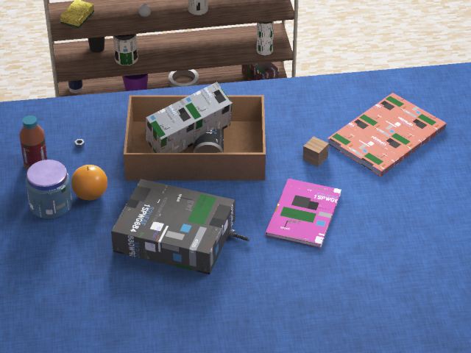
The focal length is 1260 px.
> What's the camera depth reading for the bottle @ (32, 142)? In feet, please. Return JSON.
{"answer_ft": 8.8}
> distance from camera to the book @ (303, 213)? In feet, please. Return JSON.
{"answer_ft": 8.6}
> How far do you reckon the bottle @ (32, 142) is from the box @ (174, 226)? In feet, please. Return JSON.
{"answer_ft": 1.3}
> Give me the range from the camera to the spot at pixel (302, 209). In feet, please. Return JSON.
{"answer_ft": 8.6}
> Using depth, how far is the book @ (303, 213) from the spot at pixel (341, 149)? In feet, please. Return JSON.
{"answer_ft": 0.7}
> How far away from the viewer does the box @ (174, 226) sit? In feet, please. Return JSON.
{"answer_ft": 8.3}
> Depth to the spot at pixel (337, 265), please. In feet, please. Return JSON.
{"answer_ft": 8.3}
